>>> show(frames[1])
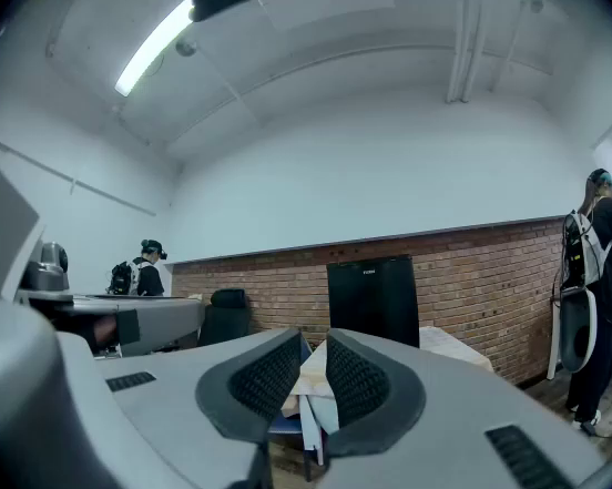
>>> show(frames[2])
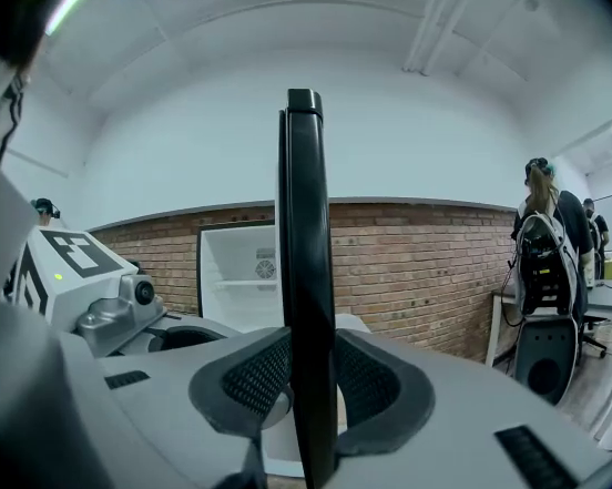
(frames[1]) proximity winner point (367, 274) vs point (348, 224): Point (367, 274)
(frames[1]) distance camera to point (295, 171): 59.2 in
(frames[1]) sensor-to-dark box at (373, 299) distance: 28.4 in
